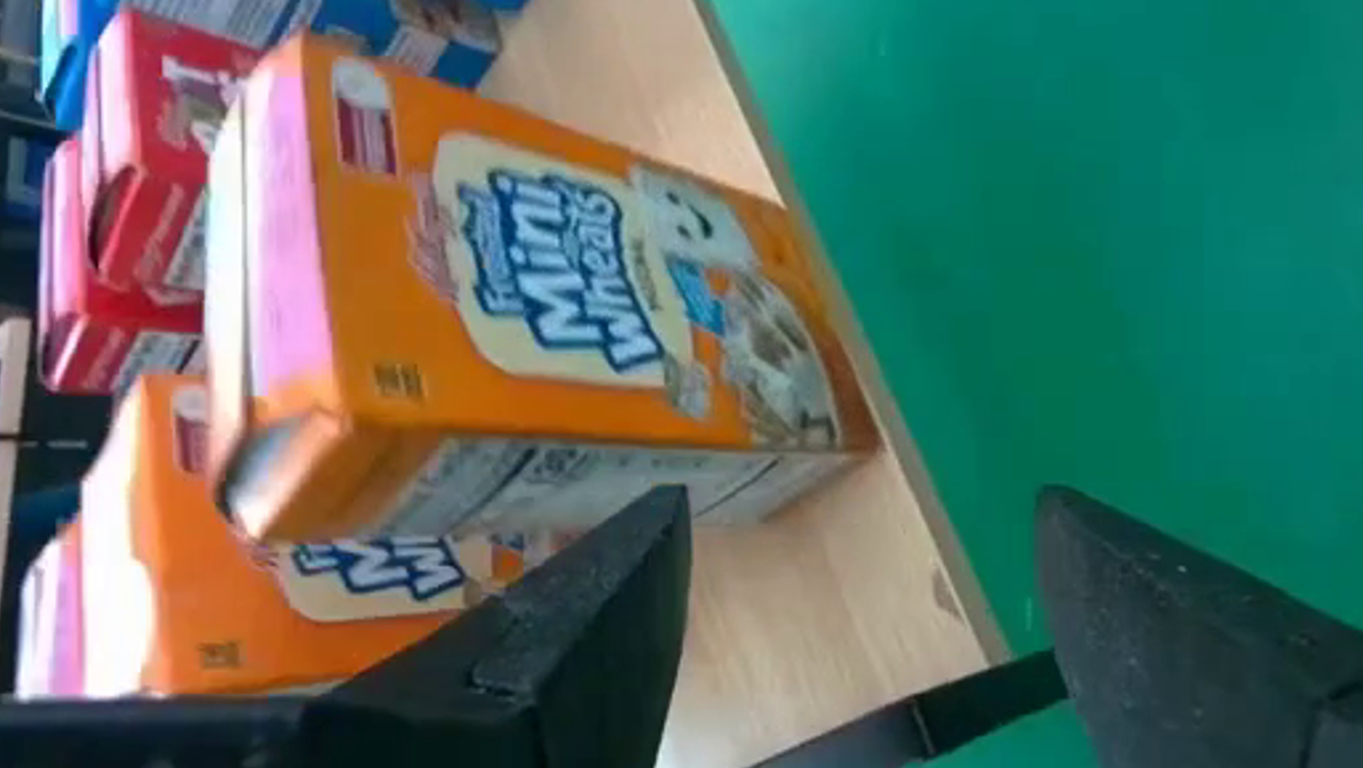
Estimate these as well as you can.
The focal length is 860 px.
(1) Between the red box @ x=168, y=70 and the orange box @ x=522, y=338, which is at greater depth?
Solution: red box
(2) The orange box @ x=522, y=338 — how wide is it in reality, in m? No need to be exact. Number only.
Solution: 0.08
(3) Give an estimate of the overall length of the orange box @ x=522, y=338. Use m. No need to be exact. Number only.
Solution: 0.13
